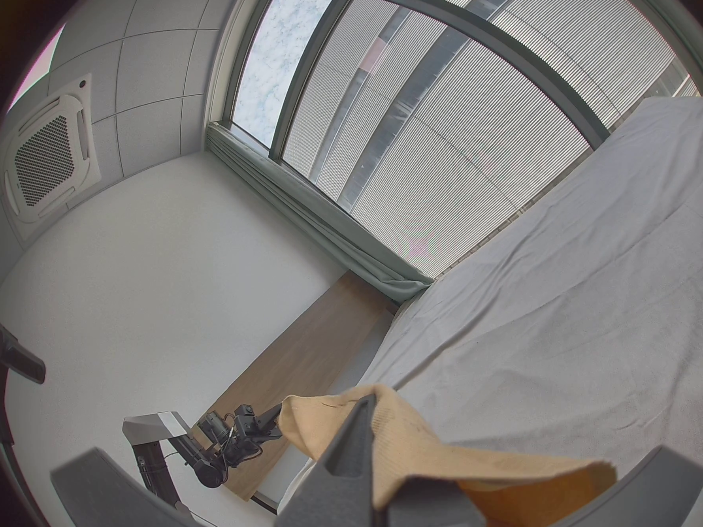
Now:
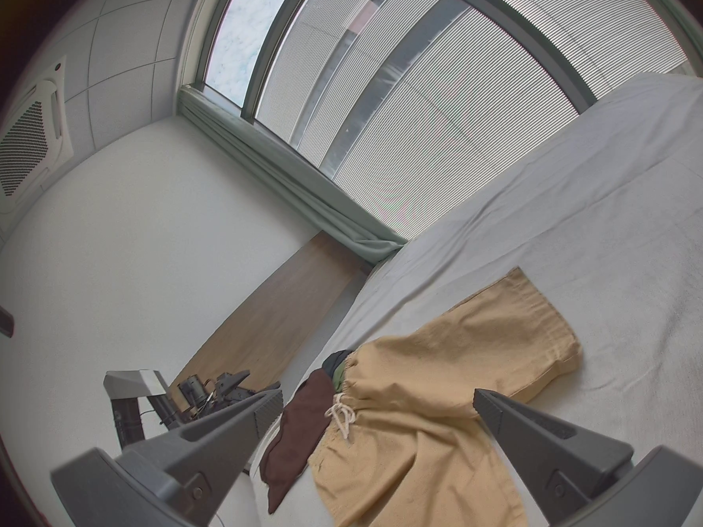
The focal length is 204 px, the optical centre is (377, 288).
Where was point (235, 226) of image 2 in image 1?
[265, 264]
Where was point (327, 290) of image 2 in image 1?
[356, 329]
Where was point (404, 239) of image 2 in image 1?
[430, 279]
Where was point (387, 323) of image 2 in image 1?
[426, 369]
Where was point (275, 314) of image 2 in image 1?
[305, 354]
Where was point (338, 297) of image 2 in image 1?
[365, 336]
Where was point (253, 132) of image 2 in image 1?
[281, 172]
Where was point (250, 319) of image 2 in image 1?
[281, 358]
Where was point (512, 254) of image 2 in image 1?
[549, 306]
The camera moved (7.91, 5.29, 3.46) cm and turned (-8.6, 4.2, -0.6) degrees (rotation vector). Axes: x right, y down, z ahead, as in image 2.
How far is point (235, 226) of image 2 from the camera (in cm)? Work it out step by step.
Match in image 1: (265, 264)
Lens distortion: too large to triangulate
Depth ≈ 111.4 cm
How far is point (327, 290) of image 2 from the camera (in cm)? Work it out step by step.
Match in image 1: (356, 329)
Lens distortion: small
Without the rotation = (356, 329) rotated by (8.6, -4.2, 0.6) degrees = (341, 298)
Shift in x = 341 - 327 = 14 px
Pixels from centre = 341 - 377 = -36 px
Depth = (focal length * move right - pixels from centre * move ahead) / shift = (204 * 7.91 - (-36) * 3.46) / 14 = (1613.64 - (-124.56)) / 14 = 1738.2 / 14 = 124.2 cm
